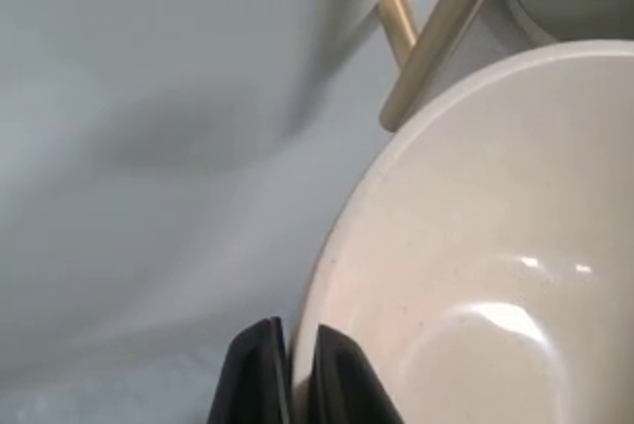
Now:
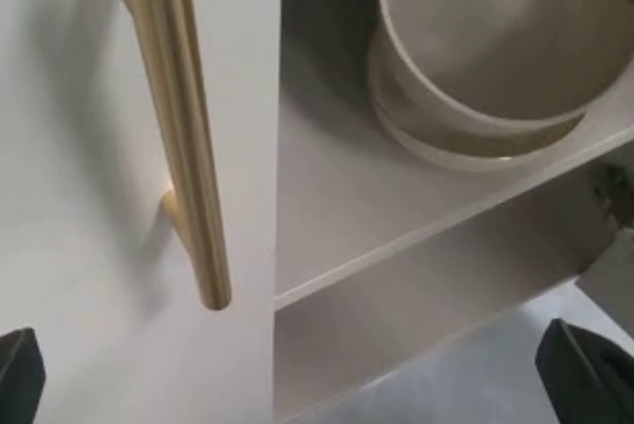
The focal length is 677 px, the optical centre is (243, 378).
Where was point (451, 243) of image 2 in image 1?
hidden
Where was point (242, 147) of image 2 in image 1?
out of view
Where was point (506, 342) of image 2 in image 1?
hidden
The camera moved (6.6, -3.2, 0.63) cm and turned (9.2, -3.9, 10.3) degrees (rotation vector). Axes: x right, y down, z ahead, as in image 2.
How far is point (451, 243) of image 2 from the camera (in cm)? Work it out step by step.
In image 1: hidden, so can't triangulate
Depth by eye ≈ 68.5 cm
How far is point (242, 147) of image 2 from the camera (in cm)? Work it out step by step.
In image 1: out of view, so can't triangulate
Depth by eye ≈ 20.6 cm
